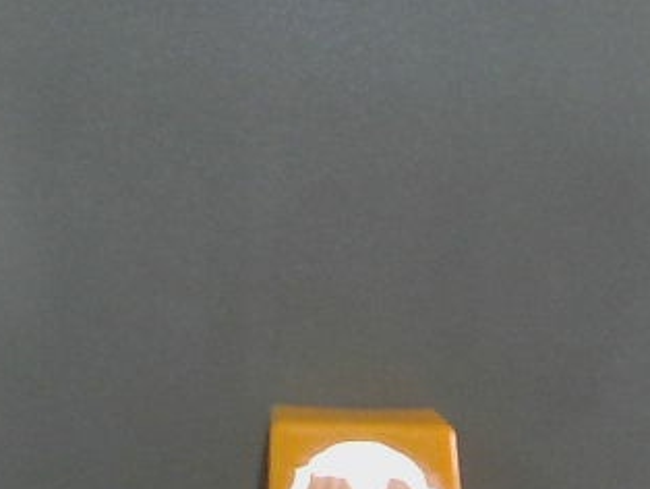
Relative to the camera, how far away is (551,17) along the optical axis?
18.5 cm

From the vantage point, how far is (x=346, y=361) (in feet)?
0.594

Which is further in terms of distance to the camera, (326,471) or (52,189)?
(52,189)

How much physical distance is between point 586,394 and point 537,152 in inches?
1.83

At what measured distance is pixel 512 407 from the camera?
0.600 feet

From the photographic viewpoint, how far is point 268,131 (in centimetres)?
18.1

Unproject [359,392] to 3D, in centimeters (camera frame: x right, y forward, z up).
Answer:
(0.6, 18.1, -2.8)

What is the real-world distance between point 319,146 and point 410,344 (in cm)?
4.1

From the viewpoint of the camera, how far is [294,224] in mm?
181

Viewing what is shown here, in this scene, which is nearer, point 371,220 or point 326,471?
point 326,471

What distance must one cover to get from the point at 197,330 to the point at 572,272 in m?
0.071

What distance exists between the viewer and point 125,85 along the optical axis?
7.07 inches

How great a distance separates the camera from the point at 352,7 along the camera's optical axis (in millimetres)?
182

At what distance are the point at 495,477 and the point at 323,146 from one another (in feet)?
0.229

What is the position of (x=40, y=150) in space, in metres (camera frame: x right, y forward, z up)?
(-0.054, 0.178, 0.018)

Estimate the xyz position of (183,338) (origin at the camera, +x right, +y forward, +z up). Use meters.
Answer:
(-0.027, 0.179, -0.018)

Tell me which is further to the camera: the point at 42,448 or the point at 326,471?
the point at 42,448

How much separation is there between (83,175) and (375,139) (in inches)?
2.20

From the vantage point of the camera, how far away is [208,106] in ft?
0.592

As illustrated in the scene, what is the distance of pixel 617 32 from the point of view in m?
0.185

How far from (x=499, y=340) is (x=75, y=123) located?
0.296ft
